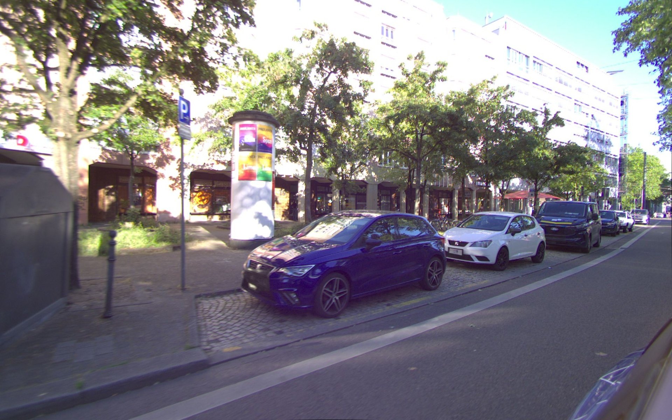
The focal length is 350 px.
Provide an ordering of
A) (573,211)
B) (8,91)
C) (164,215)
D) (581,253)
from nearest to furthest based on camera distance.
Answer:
(8,91) → (581,253) → (573,211) → (164,215)

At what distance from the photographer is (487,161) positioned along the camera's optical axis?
21580mm

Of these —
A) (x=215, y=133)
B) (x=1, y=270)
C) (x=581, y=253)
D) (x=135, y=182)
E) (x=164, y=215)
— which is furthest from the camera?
(x=135, y=182)

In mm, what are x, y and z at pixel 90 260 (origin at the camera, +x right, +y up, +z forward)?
(-5605, -1232, 8073)

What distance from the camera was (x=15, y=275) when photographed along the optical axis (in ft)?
11.4

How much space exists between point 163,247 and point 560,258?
12.1 metres

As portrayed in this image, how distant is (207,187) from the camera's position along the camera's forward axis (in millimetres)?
24943

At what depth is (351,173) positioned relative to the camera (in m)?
23.6

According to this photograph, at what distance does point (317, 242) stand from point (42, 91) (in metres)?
4.82

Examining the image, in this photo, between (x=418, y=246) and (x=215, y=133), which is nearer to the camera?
(x=418, y=246)

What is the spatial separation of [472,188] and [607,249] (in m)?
25.8

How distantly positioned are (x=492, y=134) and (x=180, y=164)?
19.1 m

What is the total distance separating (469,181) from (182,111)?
29.9 m

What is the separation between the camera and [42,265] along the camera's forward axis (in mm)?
4057

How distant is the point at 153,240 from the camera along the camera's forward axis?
409 inches

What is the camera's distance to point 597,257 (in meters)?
11.3

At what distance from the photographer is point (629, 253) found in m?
12.5

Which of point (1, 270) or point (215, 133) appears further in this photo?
point (215, 133)

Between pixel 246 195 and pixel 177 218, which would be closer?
pixel 246 195

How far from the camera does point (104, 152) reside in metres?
19.0

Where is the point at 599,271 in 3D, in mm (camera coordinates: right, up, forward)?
(6642, -1559, 8612)

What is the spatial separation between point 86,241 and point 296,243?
7.60 meters

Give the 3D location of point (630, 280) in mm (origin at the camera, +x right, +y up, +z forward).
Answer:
(6447, -1548, 7494)
